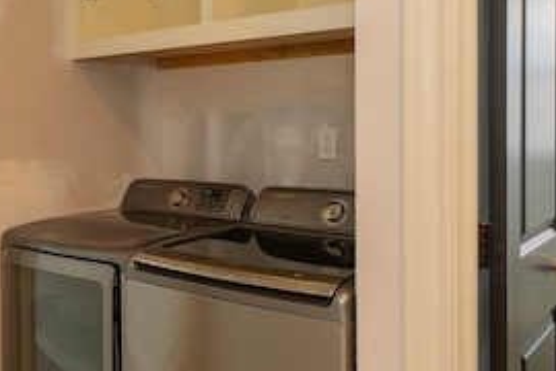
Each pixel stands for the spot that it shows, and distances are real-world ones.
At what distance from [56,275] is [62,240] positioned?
113 mm

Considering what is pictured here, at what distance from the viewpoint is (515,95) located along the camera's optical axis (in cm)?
129

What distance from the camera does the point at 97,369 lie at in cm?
179

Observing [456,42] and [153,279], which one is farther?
[153,279]

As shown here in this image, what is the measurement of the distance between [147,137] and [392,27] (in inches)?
61.0

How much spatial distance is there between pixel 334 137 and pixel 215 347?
873mm

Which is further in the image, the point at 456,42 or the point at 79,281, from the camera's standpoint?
the point at 79,281

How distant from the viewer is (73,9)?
215 centimetres

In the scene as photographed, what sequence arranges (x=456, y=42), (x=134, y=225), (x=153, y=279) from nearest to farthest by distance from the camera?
(x=456, y=42) → (x=153, y=279) → (x=134, y=225)

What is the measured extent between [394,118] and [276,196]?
854 millimetres

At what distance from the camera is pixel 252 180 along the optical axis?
2272mm

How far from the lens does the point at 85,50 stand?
6.96 ft

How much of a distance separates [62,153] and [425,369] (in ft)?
5.01

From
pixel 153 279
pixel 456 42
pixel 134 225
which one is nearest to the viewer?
pixel 456 42

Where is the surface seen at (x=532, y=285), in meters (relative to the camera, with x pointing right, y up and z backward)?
(0.56, -0.22, -1.46)

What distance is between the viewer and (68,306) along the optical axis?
186cm

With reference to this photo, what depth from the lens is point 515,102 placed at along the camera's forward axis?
129 cm

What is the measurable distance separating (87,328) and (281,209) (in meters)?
0.70

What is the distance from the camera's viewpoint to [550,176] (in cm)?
164

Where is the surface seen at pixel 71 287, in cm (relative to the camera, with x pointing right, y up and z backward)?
(-64, -31, -184)

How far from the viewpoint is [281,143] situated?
7.22 ft

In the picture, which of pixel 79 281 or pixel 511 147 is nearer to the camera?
pixel 511 147

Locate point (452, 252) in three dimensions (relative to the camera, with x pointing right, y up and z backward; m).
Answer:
(0.31, -0.12, -1.17)
